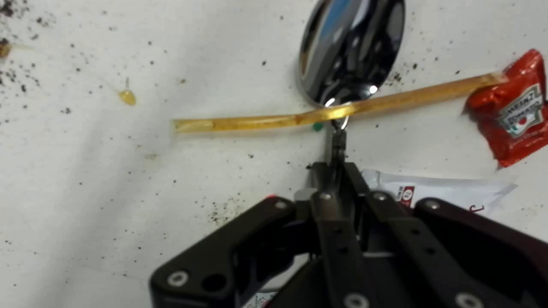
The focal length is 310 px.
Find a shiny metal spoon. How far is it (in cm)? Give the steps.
Location: (353, 54)
Opposite edges: (298, 53), (397, 53)
Span in the image = 397 − 298 = 99 px
True span ≈ 4.3 cm
Distance from the camera = focal length × true span ÷ span in the image = 310 × 4.3 ÷ 99 = 13.5 cm
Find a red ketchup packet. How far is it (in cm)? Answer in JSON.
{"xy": [524, 113], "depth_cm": 17.1}
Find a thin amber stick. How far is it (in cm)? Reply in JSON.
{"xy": [257, 122], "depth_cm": 14.9}
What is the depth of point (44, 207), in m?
0.149
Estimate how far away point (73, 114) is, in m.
0.131
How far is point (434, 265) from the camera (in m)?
0.082
